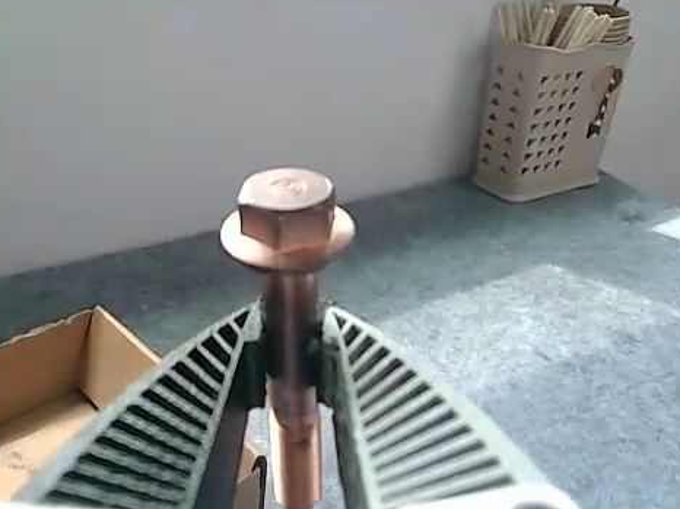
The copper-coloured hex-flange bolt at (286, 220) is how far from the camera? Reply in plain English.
The depth is 0.105 m.
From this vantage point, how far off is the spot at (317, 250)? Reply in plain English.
0.109 m from the camera.
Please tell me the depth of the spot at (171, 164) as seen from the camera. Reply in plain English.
It's roughly 0.526 m from the lens.
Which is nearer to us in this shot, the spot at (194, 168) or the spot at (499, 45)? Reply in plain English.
The spot at (194, 168) is closer to the camera.
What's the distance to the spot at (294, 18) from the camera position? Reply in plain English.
The camera is 0.528 m from the spot at (294, 18).
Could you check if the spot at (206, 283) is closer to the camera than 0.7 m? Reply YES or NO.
YES
